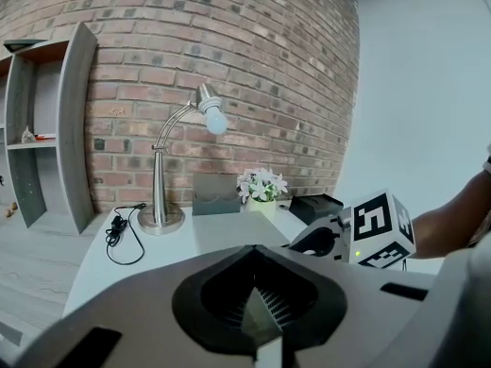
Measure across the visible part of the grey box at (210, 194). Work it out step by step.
Physical size ≈ 15.5 cm
Edge pixels: (194, 194), (237, 194)
Size in pixels = 237 - 194 = 43 px
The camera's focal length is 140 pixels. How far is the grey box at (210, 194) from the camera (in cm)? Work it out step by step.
Depth = focal length · physical size / size in pixels = 140 · 15.5 / 43 = 50.5 cm
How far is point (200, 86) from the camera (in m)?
0.291
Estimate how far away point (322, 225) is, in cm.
23.3
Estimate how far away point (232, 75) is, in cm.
45.8
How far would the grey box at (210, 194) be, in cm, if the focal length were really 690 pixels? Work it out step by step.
Depth = focal length · physical size / size in pixels = 690 · 15.5 / 43 = 248.7 cm
